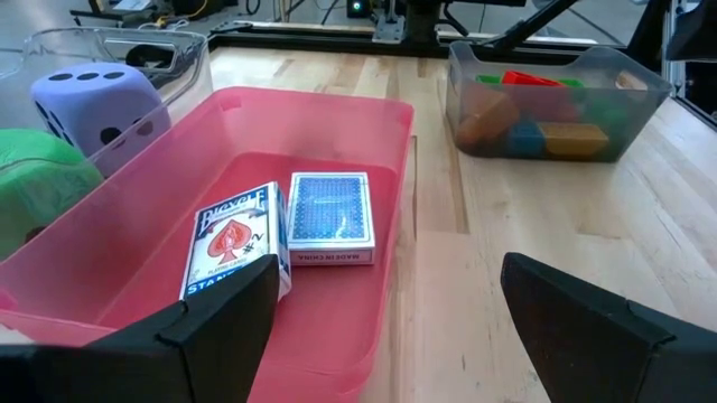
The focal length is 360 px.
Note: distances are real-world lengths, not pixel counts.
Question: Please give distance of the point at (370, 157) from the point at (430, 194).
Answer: 2.8 inches

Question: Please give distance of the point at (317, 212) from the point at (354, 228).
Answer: 1.3 inches

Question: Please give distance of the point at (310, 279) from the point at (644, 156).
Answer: 15.1 inches

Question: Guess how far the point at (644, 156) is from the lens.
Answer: 15.4 inches

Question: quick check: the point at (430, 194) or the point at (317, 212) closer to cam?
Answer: the point at (317, 212)

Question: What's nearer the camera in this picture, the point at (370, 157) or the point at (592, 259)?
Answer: the point at (592, 259)

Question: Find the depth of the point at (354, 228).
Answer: 10.4 inches

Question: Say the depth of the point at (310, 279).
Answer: 10.0 inches

